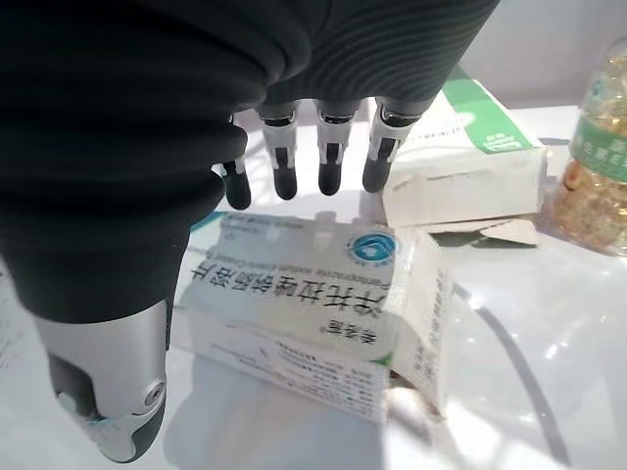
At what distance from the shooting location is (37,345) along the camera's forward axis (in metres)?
0.15
